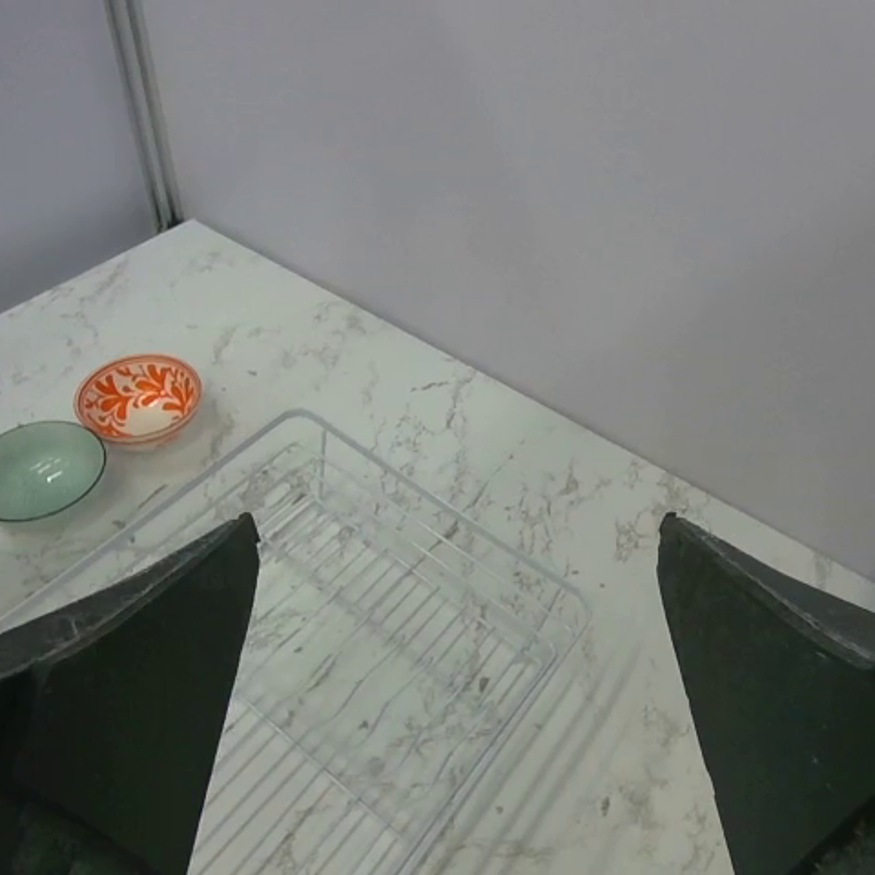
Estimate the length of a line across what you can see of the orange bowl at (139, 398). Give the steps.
Physical size ≈ 11.3 cm
Edges: (75, 401), (199, 401)
Apparent size = 199 − 75 = 124 px
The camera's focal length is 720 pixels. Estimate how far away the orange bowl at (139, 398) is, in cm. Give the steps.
Distance from the camera = focal length × physical size / apparent size = 720 × 11.3 / 124 = 65.6 cm
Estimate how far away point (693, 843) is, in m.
0.522
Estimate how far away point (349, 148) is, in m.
0.766
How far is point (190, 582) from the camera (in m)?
0.115
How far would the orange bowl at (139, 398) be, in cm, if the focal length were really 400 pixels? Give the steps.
Distance from the camera = focal length × physical size / apparent size = 400 × 11.3 / 124 = 36.5 cm
